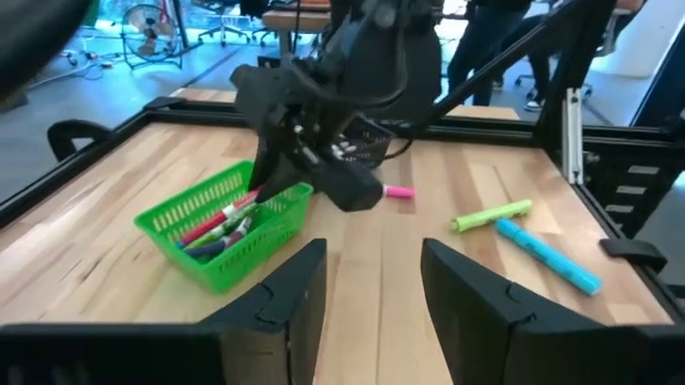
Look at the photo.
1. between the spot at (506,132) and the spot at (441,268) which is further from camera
My answer is the spot at (506,132).
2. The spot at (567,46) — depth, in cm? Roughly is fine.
Around 51 centimetres.
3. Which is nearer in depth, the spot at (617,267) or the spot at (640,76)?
That's the spot at (617,267).
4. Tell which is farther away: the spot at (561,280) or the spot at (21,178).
The spot at (21,178), I'd say.
